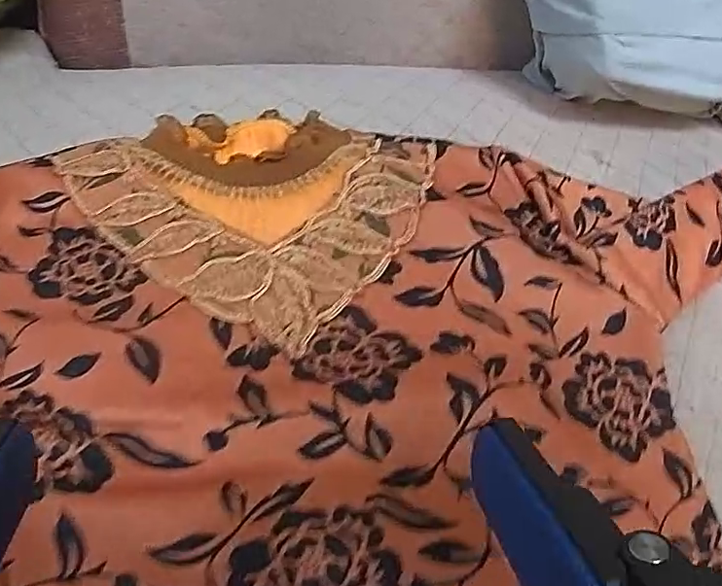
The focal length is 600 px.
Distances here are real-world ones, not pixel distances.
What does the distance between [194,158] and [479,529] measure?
0.31 m

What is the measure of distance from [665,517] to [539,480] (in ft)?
0.84

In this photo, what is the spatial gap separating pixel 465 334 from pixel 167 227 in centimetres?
20.0

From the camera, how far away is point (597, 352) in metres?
0.36

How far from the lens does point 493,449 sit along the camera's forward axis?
0.11m

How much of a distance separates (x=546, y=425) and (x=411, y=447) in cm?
7.8

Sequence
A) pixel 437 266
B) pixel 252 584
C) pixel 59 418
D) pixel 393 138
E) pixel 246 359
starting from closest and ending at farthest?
pixel 252 584, pixel 59 418, pixel 246 359, pixel 437 266, pixel 393 138

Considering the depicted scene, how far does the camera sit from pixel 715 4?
512mm

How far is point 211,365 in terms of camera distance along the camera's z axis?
1.019 ft

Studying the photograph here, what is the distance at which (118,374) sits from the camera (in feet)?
0.96

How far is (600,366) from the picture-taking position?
1.164ft

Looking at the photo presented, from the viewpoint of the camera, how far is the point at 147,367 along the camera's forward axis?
0.30 meters

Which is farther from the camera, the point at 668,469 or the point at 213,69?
the point at 213,69

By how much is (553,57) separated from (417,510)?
0.45 metres

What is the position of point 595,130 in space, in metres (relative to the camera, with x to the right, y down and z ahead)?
(0.238, -0.155, 0.549)

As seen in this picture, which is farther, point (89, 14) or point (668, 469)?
point (89, 14)

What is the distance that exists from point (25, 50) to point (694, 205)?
659mm

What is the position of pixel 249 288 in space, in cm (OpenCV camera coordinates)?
(-6.6, -0.3, 35.3)

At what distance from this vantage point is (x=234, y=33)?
548 millimetres

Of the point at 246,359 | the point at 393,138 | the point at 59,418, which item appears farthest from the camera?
the point at 393,138

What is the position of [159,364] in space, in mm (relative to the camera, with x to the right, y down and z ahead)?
(-105, 39, 301)

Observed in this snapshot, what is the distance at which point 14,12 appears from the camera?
51.3 cm

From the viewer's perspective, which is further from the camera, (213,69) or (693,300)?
(213,69)
